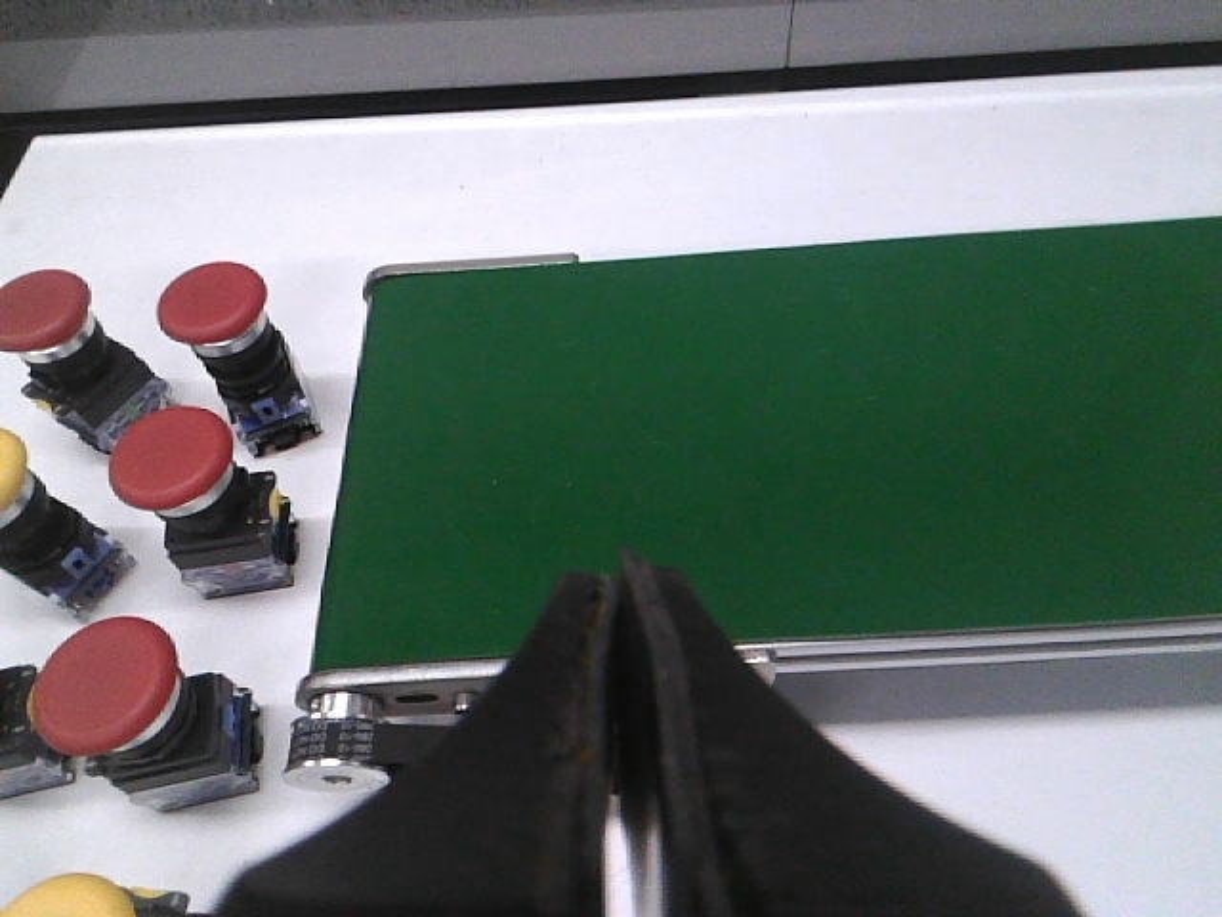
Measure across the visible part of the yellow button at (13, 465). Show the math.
Real size ~ 2.2 cm
Edges: (13, 434), (13, 501)
Size in the image = 501 - 434 = 67 px
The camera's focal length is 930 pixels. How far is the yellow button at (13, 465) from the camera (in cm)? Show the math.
Distance from the camera = focal length * real size / size in the image = 930 * 2.2 / 67 = 30.5 cm
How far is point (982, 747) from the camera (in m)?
0.302
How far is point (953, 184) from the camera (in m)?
0.452
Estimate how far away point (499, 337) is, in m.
0.325
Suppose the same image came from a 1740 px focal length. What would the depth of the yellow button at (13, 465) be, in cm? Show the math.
Distance from the camera = focal length * real size / size in the image = 1740 * 2.2 / 67 = 57.1 cm
